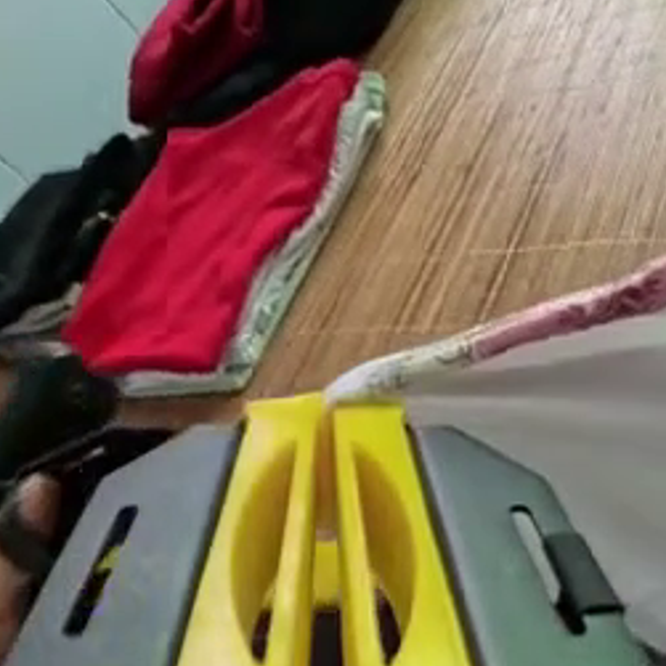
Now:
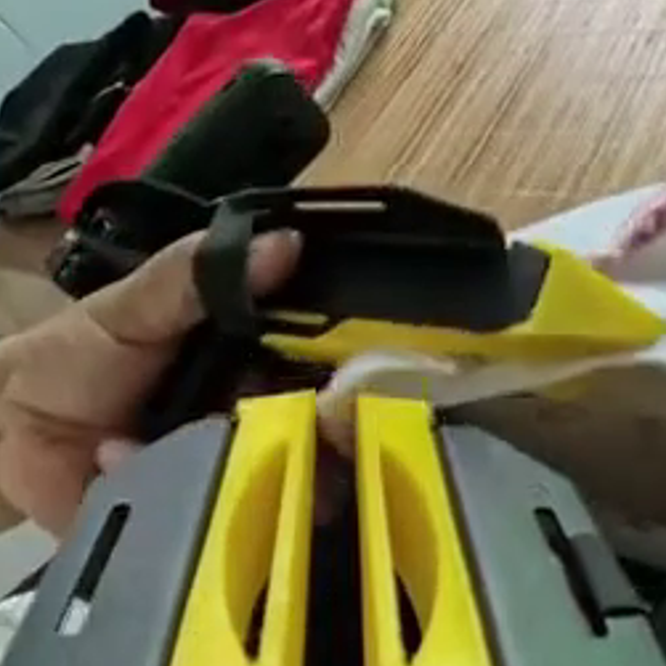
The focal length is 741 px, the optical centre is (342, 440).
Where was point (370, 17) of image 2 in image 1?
[361, 121]
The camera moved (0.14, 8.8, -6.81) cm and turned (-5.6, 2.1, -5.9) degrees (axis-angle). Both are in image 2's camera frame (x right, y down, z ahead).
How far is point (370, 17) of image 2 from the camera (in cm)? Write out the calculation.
In image 1: (361, 121)
Lens distortion: too large to triangulate
Depth by eye ≈ 85.2 cm
